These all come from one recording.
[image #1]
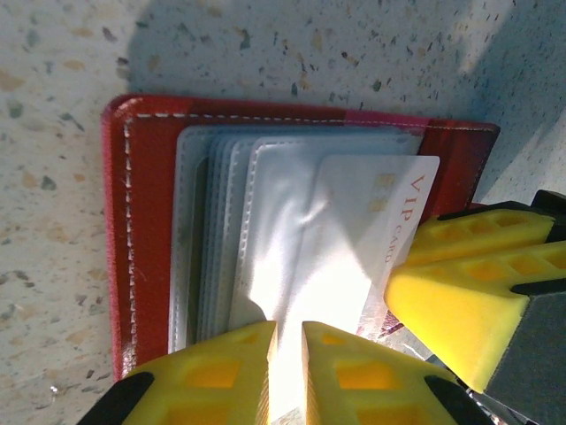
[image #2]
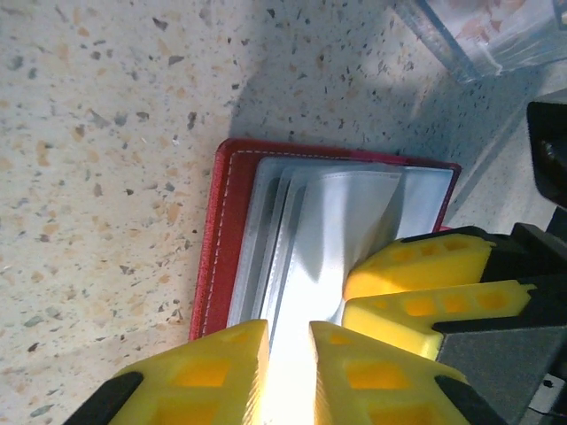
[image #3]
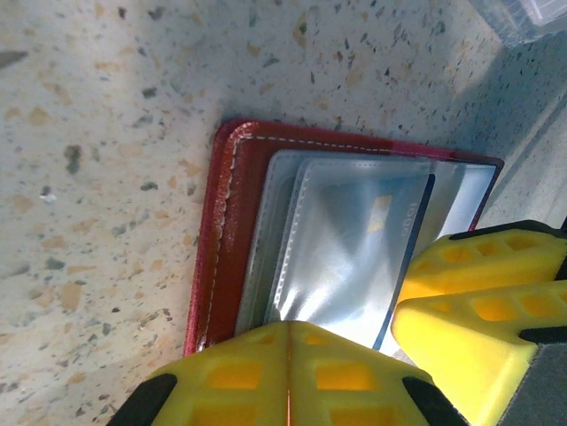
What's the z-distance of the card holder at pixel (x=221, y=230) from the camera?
Approx. 6.9 cm

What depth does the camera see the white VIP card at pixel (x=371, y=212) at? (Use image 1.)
Approx. 9.8 cm

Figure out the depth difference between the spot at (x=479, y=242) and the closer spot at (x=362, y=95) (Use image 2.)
Approx. 2.4 cm

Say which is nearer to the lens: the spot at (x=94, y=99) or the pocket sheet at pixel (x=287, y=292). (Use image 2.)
The spot at (x=94, y=99)

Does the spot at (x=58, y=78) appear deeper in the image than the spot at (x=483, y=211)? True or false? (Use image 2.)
False

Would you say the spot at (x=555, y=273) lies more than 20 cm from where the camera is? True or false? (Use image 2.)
False

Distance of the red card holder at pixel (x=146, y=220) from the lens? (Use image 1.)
Approx. 6.7 cm

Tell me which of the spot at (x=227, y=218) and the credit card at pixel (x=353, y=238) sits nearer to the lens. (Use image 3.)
The spot at (x=227, y=218)

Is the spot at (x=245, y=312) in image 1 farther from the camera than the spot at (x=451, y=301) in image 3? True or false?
False

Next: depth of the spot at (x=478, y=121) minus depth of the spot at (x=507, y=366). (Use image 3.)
Approx. 5.3 cm

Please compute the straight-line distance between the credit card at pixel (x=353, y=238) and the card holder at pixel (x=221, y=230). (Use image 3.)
Approx. 4.4 cm

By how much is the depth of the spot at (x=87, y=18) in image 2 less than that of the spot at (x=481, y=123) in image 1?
7.4 cm

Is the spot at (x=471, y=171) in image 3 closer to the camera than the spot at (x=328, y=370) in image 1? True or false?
False

